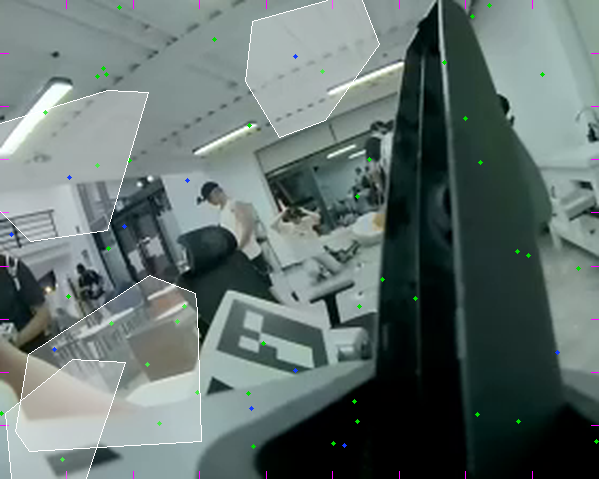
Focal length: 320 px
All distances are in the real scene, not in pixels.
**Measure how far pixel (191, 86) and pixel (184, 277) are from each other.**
3.23 m.

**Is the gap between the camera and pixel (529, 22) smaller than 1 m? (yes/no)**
No.

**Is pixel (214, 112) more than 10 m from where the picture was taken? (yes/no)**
No.

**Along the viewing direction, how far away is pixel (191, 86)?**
3.81 m.

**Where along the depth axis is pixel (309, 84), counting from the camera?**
4.35 m.

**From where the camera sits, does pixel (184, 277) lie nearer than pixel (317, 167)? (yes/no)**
Yes.

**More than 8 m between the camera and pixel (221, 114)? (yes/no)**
No.

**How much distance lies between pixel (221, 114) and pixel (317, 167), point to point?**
1.66 m.

